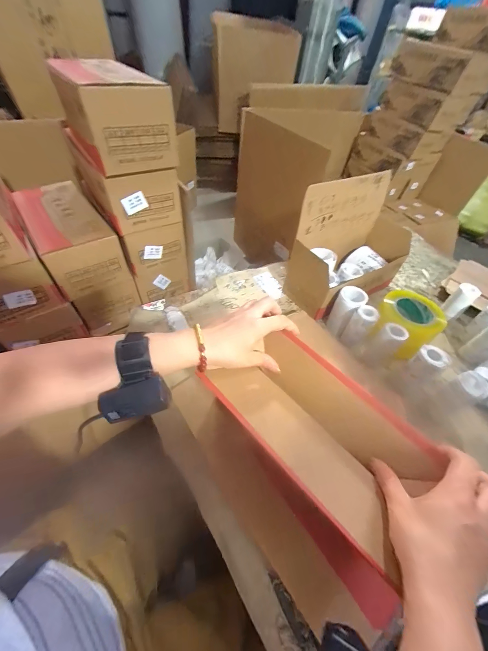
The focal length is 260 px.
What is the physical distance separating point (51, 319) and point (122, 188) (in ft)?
0.968

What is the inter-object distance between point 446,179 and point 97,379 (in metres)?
1.909

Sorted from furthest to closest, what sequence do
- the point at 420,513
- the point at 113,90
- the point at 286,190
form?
the point at 286,190 > the point at 113,90 > the point at 420,513

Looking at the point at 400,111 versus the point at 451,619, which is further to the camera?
the point at 400,111

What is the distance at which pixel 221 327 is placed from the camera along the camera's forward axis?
329 mm

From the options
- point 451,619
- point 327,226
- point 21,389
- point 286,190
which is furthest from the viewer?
point 286,190

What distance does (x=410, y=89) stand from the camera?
1210mm

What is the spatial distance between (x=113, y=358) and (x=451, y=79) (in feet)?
5.316

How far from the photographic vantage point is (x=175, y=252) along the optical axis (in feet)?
1.973

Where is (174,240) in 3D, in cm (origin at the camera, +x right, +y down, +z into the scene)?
(-15.5, -19.1, 57.8)

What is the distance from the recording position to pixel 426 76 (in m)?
1.141

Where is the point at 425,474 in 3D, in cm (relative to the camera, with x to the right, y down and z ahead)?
(18.7, 15.3, 26.4)

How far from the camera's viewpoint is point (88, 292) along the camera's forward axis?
0.533 metres

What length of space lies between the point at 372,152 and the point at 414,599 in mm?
1794

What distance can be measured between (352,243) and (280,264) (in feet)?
0.696

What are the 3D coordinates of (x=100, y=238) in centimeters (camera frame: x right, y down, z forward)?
(-26.1, -15.9, 46.9)

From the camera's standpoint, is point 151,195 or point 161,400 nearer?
point 161,400

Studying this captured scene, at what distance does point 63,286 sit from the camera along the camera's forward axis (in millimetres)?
490

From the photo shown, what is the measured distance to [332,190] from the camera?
0.544 metres

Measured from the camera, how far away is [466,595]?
183 mm

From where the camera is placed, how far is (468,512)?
0.700 feet

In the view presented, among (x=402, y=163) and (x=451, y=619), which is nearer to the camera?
(x=451, y=619)

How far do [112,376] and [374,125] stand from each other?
1.771m
